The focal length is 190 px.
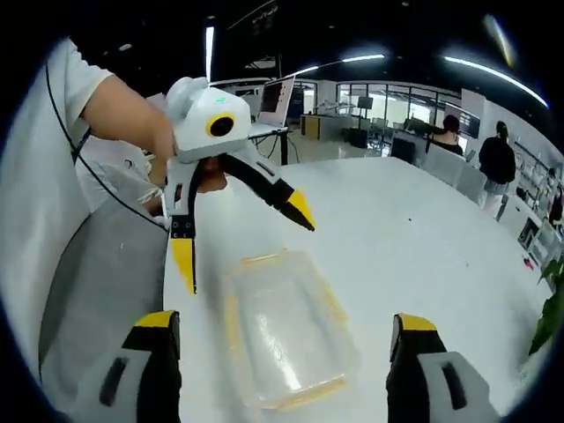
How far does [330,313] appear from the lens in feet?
0.787

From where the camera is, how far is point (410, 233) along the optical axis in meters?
0.373

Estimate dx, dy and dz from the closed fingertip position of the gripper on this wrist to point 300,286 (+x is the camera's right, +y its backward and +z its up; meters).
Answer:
(0.017, -0.153, -0.042)

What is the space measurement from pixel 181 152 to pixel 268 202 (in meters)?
0.108

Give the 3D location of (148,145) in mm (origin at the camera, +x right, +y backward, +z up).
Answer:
(-177, -179, 104)

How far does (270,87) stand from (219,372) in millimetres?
1043

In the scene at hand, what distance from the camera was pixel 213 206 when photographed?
19.10 inches

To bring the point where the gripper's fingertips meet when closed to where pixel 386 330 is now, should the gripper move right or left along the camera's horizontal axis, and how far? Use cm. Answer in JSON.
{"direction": "right", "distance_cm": 13.6}

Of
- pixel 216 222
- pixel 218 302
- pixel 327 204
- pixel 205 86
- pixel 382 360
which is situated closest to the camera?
pixel 205 86

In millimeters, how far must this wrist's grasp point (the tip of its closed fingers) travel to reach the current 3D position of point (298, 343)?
125

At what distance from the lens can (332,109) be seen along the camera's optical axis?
475.1 cm

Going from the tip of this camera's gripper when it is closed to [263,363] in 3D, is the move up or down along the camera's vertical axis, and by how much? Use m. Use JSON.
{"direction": "down", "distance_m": 0.116}

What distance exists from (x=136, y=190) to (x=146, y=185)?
2.37 inches

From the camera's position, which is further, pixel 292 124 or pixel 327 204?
pixel 292 124

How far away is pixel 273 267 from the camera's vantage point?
0.314 metres

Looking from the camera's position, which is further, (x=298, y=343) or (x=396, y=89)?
(x=396, y=89)

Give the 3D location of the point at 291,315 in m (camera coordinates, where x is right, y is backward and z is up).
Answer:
(0.011, -0.242, -0.127)

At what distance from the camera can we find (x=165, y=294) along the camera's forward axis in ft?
0.847

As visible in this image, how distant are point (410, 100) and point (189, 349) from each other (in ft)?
20.304

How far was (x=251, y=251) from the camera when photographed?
346mm

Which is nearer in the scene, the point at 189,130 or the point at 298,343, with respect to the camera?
the point at 189,130

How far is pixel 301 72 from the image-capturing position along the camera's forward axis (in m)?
4.668

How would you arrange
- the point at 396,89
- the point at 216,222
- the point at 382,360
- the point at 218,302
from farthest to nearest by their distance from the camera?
the point at 396,89 > the point at 216,222 > the point at 218,302 > the point at 382,360

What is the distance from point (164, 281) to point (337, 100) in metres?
7.107

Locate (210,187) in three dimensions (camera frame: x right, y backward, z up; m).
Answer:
(-0.093, -0.221, 0.049)

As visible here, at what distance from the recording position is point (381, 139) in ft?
14.583

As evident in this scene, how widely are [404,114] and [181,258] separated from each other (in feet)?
19.789
